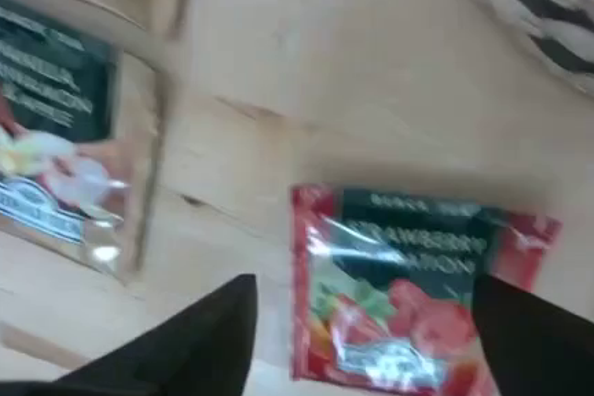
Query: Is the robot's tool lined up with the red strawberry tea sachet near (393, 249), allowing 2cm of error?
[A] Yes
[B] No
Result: [A]
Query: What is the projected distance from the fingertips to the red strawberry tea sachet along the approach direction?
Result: 1.1cm
